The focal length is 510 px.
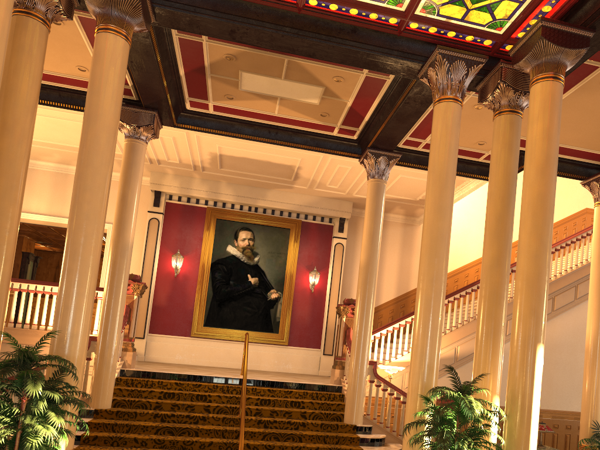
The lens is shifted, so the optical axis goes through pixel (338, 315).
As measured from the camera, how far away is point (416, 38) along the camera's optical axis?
20.8 ft

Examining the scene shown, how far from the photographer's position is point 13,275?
14735mm

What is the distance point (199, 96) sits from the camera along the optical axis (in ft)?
27.9

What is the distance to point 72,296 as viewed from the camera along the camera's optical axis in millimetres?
5217

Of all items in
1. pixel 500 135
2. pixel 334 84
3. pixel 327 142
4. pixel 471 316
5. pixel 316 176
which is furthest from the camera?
pixel 316 176

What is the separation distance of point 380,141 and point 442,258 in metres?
3.71

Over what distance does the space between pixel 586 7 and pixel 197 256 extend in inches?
406

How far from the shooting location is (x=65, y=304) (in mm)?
5203

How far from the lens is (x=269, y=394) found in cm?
953

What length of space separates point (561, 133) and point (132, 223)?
7.36 meters

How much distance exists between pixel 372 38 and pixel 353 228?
328 inches

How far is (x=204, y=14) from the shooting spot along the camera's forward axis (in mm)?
5919

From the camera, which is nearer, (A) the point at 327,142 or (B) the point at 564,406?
(A) the point at 327,142

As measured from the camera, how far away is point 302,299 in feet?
45.6

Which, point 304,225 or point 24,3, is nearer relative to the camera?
point 24,3

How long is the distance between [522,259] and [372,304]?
3969 mm

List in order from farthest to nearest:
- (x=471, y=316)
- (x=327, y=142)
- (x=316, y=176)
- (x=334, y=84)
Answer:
1. (x=316, y=176)
2. (x=471, y=316)
3. (x=327, y=142)
4. (x=334, y=84)

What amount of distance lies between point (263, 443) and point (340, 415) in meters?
1.68

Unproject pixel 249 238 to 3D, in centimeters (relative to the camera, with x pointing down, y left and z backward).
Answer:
(-208, 245, -1367)

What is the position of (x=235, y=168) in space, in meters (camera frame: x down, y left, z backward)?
(-3.51, 2.53, -12.13)

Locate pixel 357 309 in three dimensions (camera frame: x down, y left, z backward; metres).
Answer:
(-0.12, -0.31, -9.23)

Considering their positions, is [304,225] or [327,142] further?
[304,225]

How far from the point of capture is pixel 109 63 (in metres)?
5.42
